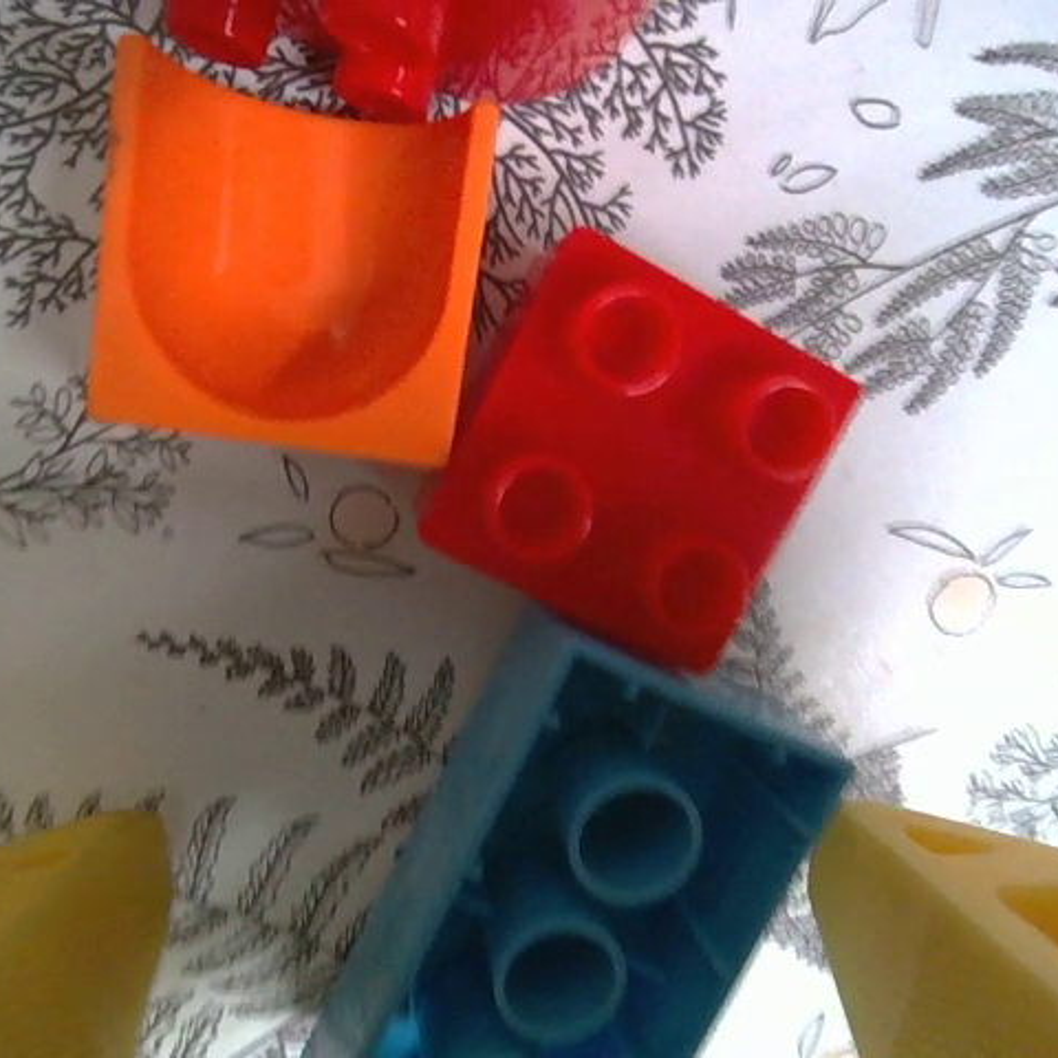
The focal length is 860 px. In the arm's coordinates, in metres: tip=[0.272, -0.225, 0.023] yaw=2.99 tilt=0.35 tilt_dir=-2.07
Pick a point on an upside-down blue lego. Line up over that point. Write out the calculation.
Upside-down blue lego: at (613, 871)
Where the gripper would land: (493, 844)
Error right in the image ~ 0.011 m
Error up in the image ~ 0.003 m
Image right, in the arm's axes = (cos(yaw), sin(yaw)) = (cos(2.99), sin(2.99)) = (-0.989, 0.151)
Image up, in the arm's axes = (-sin(yaw), cos(yaw)) = (-0.151, -0.989)
Move = error right * image right + error up * image up = 0.011 * (-0.989, 0.151) + 0.003 * (-0.151, -0.989) = (-0.011, -0.001) m
New position = tip + move = (0.272, -0.225) + (-0.011, -0.001) = (0.261, -0.226) m
Length of the move = sqrt((-0.011)**2 + (-0.001)**2) = 0.011 m
Lined up before the move (within 0.02 m)? 0.011 < 0.02, so yes
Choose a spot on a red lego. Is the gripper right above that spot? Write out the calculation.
Red lego: at (646, 452)
Where the gripper would land: (493, 844)
Error right in the image ~ 0.014 m
Error up in the image ~ 0.043 m
Image right, in the arm's axes = (cos(yaw), sin(yaw)) = (cos(2.99), sin(2.99)) = (-0.989, 0.151)
Image up, in the arm's axes = (-sin(yaw), cos(yaw)) = (-0.151, -0.989)
Move = error right * image right + error up * image up = 0.014 * (-0.989, 0.151) + 0.043 * (-0.151, -0.989) = (-0.020, -0.040) m
New position = tip + move = (0.272, -0.225) + (-0.020, -0.040) = (0.252, -0.265) m
Length of the move = sqrt((-0.020)**2 + (-0.040)**2) = 0.045 m
Lined up (within 0.02 m)? 0.045 >= 0.02, so no
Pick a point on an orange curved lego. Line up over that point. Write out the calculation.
Orange curved lego: at (283, 265)
Where the gripper would land: (493, 844)
Error right in the image ~ -0.018 m
Error up in the image ~ 0.061 m
Image right, in the arm's axes = (cos(yaw), sin(yaw)) = (cos(2.99), sin(2.99)) = (-0.989, 0.151)
Image up, in the arm's axes = (-sin(yaw), cos(yaw)) = (-0.151, -0.989)
Move = error right * image right + error up * image up = -0.018 * (-0.989, 0.151) + 0.061 * (-0.151, -0.989) = (0.009, -0.063) m
New position = tip + move = (0.272, -0.225) + (0.009, -0.063) = (0.281, -0.288) m
Length of the move = sqrt(0.009**2 + (-0.063)**2) = 0.064 m
Lined up before the move (within 0.02 m)? 0.064 >= 0.02, so no
